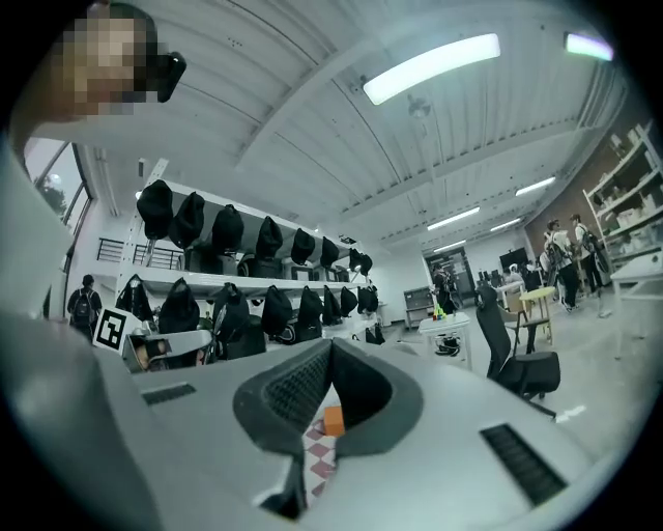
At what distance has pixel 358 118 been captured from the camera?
120.7cm

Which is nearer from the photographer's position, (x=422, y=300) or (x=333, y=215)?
(x=333, y=215)

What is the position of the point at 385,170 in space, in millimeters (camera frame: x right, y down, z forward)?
(770, -1304, 1943)

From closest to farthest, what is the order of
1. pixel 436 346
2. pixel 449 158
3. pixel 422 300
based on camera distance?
1. pixel 449 158
2. pixel 436 346
3. pixel 422 300

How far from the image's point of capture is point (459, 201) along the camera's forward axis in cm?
274.6

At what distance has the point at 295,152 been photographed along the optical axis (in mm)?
1521

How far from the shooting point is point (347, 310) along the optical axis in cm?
123.8

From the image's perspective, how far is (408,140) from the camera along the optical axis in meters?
1.459

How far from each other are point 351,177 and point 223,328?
222.0 centimetres

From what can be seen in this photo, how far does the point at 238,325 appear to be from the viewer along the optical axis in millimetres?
548

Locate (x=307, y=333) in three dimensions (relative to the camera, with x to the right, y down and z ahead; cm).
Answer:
(-17.2, 50.4, 106.5)

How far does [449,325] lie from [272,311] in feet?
6.255

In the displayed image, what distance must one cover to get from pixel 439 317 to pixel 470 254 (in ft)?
13.082

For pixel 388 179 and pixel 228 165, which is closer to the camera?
pixel 228 165

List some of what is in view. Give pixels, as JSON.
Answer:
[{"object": "orange box", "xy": [334, 421]}]

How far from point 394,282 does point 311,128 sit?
4407mm

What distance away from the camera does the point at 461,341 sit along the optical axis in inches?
85.11

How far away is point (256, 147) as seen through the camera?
3.834 feet
